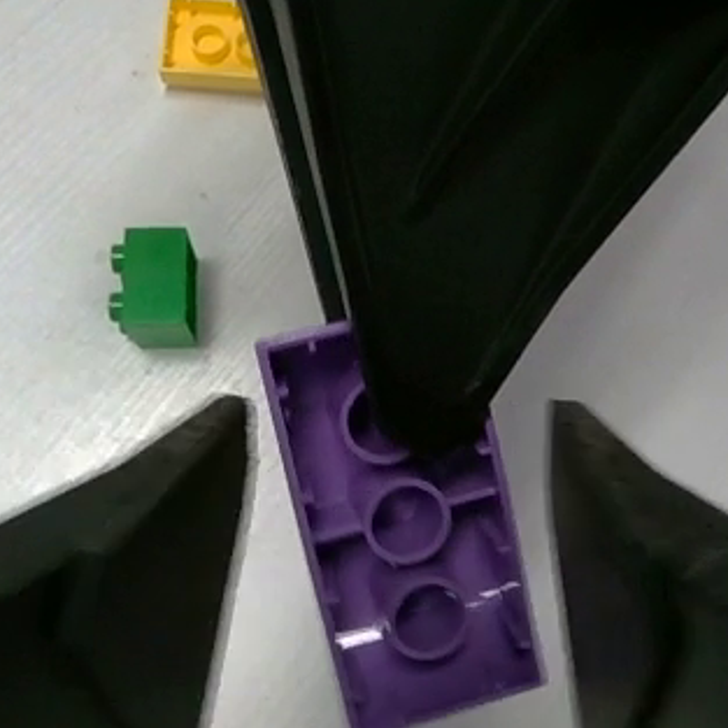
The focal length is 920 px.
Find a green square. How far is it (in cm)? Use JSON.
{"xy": [154, 305], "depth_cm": 27.9}
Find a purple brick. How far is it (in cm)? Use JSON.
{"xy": [412, 543], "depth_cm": 13.9}
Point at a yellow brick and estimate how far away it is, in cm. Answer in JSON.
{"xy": [205, 43], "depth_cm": 33.1}
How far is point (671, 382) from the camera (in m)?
0.326
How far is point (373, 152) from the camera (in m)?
0.115
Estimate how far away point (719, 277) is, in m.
0.340
